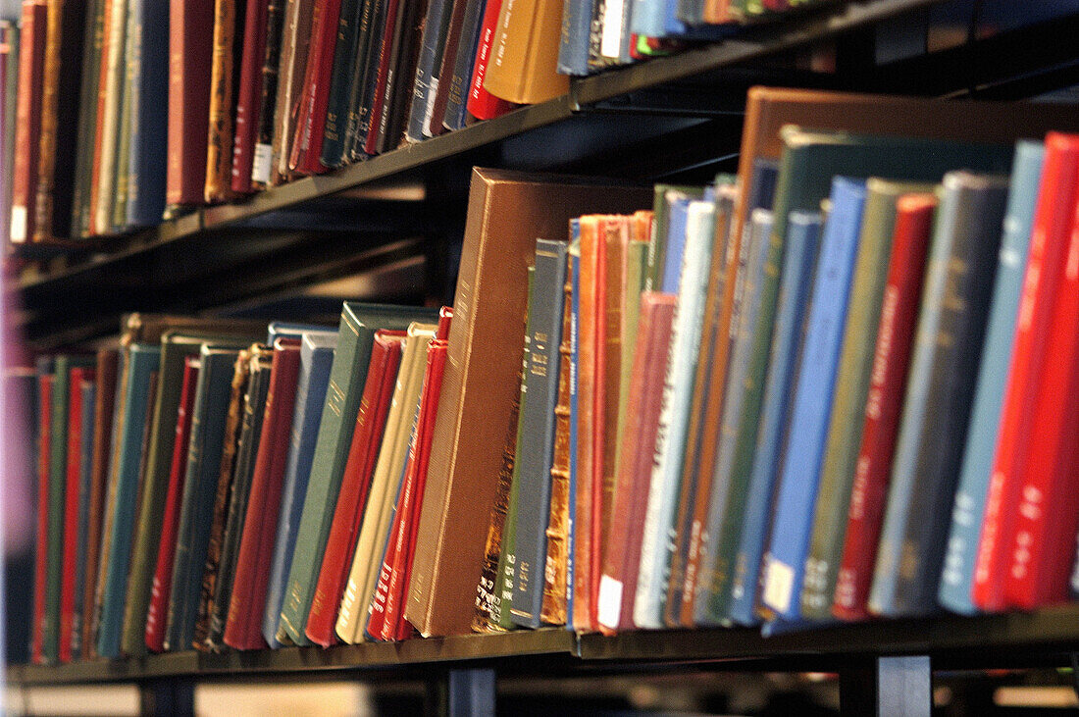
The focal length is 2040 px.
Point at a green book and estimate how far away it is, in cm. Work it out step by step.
Position in the image: (850, 394)
Edges: (811, 618), (886, 181)
Apparent size = √((886 - 811)² + (618 - 181)²) = 443 px
True size ≈ 22.6 cm
Distance = focal length × true size / apparent size = 2040 × 22.6 / 443 = 104.1 cm
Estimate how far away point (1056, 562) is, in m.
0.984
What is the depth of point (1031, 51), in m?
1.362
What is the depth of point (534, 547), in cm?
131.7
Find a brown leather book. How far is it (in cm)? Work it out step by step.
Position in the image: (486, 379)
Edges: (424, 634), (538, 175)
Apparent size = √((538 - 424)² + (634 - 175)²) = 473 px
True size ≈ 32.3 cm
Distance = focal length × true size / apparent size = 2040 × 32.3 / 473 = 139.3 cm
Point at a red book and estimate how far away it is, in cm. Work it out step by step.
Position in the image: (884, 401)
Edges: (848, 618), (919, 194)
Apparent size = √((919 - 848)² + (618 - 194)²) = 430 px
True size ≈ 21.7 cm
Distance = focal length × true size / apparent size = 2040 × 21.7 / 430 = 102.9 cm
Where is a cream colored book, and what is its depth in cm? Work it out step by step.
Position in the image: (385, 486)
Edges: (347, 641), (423, 325)
Apparent size = √((423 - 347)² + (641 - 325)²) = 325 px
True size ≈ 23.7 cm
Distance = focal length × true size / apparent size = 2040 × 23.7 / 325 = 148.8 cm
